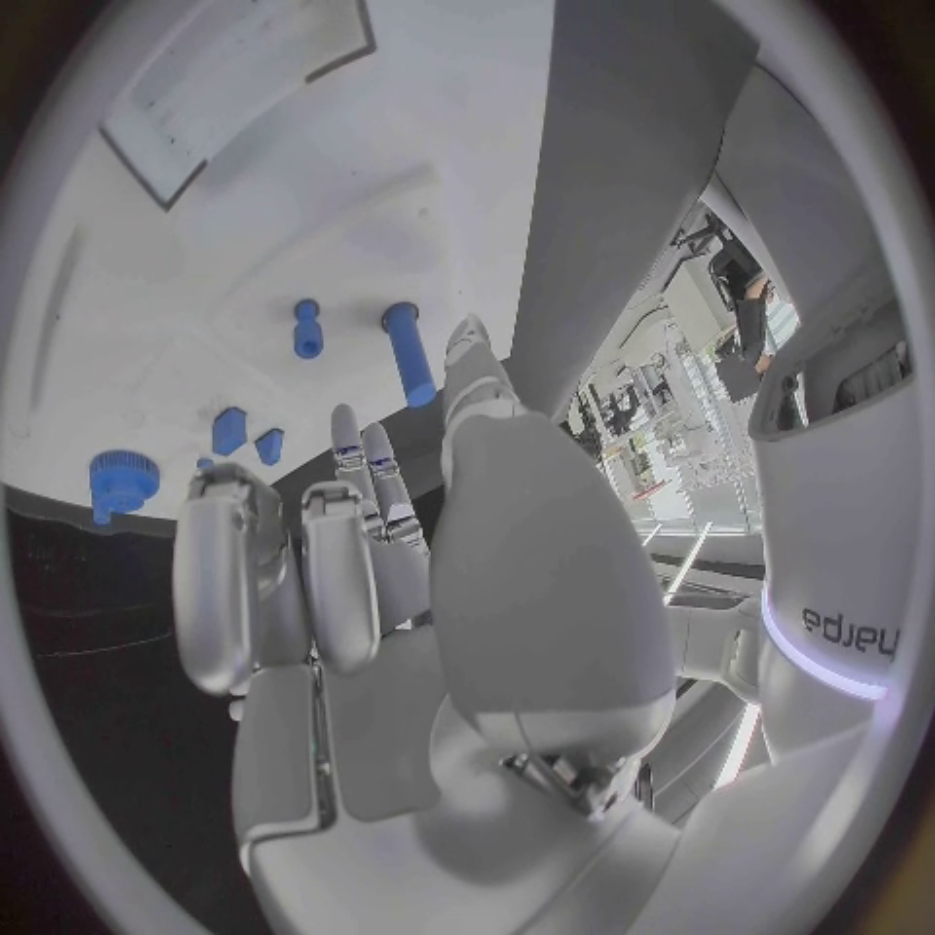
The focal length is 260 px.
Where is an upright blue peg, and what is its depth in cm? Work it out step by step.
Position in the image: (406, 351)
Edges: (397, 305), (420, 405)
Apparent size = √((420 - 397)² + (405 - 305)²) = 103 px
Real size ≈ 4.8 cm
Distance from the camera = focal length · real size / apparent size = 260 · 4.8 / 103 = 12.1 cm
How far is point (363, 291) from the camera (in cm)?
11.5
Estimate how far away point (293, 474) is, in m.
0.257
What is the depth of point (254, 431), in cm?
15.6
